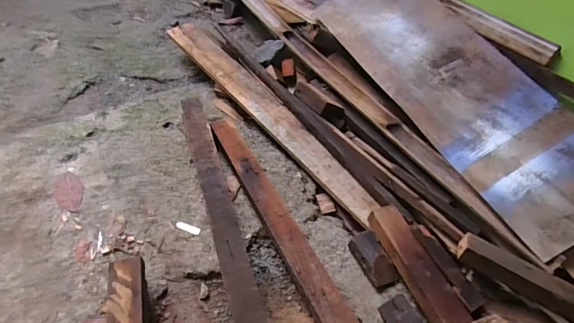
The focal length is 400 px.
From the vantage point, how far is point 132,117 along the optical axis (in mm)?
1170

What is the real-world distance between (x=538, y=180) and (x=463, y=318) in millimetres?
349

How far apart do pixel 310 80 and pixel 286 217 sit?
53.7 centimetres

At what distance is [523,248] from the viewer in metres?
0.818

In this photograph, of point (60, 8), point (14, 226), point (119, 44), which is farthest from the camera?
point (60, 8)

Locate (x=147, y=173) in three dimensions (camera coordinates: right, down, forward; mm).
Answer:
(-364, 32, 1031)

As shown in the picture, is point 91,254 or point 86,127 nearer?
point 91,254

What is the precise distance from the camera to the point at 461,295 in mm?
771

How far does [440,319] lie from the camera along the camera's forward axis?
0.747 m

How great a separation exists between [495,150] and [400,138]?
220 mm

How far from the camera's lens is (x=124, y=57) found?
1.374m

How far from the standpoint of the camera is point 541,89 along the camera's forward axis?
924 mm

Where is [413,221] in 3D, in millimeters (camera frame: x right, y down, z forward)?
(282, 134, 878)

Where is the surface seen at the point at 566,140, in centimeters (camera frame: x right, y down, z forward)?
(61.0, -4.7, 86.3)

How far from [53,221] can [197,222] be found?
1.131 ft

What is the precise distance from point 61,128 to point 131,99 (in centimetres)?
21.7

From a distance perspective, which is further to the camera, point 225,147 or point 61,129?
point 61,129

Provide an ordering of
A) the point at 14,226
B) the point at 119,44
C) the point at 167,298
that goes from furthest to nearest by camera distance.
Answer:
the point at 119,44 → the point at 14,226 → the point at 167,298

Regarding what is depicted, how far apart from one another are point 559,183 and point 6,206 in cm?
128.4

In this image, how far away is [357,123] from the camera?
1.079 meters

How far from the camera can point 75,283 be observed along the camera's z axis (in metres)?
0.851

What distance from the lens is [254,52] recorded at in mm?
1299
